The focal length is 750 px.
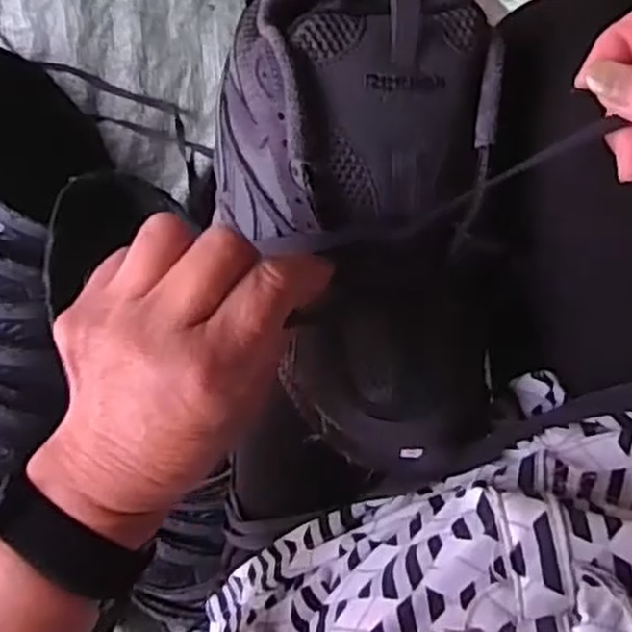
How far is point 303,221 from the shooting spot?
319 mm

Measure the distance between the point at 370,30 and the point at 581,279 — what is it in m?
0.154

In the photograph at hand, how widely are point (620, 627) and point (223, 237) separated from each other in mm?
183

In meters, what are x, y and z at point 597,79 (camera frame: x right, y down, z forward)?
(0.111, -0.094, 0.286)

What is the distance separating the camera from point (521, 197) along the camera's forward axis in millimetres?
340

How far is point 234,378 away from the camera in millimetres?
272

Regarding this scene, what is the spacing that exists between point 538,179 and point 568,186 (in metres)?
0.014

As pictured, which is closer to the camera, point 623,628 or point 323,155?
point 623,628

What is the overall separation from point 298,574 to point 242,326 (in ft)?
0.543

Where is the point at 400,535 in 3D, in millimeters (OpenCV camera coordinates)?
(39, 100, 342)

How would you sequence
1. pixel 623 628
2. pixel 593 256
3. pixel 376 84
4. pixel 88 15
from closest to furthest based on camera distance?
pixel 623 628 < pixel 376 84 < pixel 593 256 < pixel 88 15

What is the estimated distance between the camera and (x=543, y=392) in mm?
386

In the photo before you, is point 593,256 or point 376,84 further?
point 593,256

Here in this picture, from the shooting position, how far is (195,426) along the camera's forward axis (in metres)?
0.276

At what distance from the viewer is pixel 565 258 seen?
1.147 ft

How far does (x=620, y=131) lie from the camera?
294 millimetres

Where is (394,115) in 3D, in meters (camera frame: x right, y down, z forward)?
(0.032, -0.081, 0.302)

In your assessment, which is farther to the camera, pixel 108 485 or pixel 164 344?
pixel 108 485

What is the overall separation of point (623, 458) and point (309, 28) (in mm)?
232

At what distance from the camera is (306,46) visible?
293 millimetres

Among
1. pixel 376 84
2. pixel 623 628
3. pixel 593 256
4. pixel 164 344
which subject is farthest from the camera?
pixel 593 256

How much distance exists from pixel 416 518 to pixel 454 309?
0.323 feet

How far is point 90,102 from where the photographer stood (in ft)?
2.561
